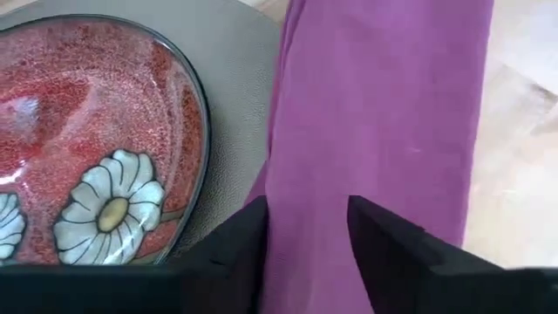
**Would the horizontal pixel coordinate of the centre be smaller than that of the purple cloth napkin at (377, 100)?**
yes

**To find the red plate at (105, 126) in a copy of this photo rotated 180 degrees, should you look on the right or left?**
right

